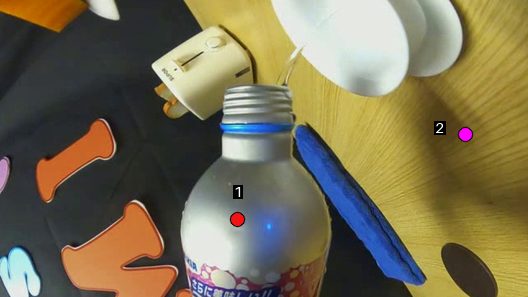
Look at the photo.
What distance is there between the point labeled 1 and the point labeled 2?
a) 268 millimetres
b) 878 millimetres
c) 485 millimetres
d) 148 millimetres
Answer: d
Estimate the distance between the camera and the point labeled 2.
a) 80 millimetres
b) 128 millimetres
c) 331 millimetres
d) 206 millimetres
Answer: b
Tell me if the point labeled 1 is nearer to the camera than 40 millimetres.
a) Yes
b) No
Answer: b
